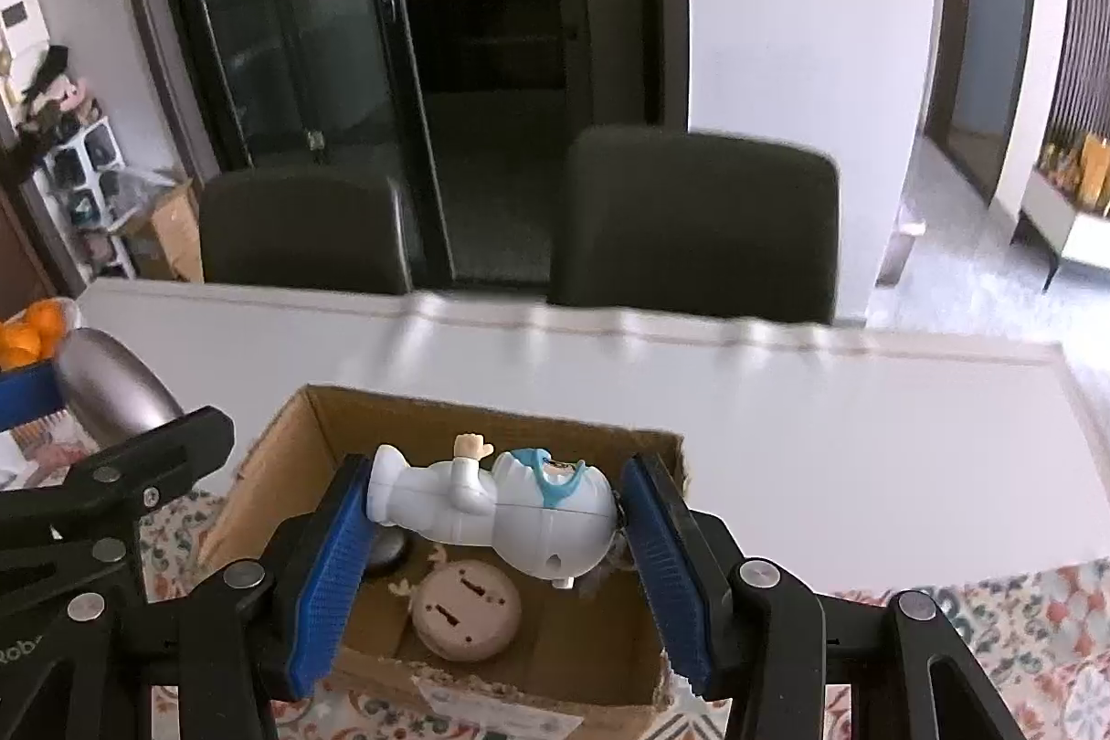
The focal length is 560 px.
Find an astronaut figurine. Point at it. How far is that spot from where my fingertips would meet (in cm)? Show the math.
Where the fingertips would meet: at (504, 476), depth ~ 12.9 cm
Astronaut figurine: at (544, 514), depth ~ 10.1 cm
Ahead = object depth - fingertip depth = 10.1 - 12.9 = -2.8 cm
Right of the fingertips ~ 0.7 cm
Down from the fingertips ~ 0.0 cm
Straight-line distance = sqrt(ahead**2 + right**2 + down**2) = sqrt((-2.8)**2 + 0.7**2 + 0.0**2) = 2.9 cm
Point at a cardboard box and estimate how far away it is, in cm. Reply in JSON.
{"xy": [580, 675], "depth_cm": 30.8}
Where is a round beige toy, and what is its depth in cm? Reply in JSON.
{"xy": [469, 605], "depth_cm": 32.8}
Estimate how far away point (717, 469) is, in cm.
42.8
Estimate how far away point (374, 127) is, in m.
1.59
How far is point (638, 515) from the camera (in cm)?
10.1
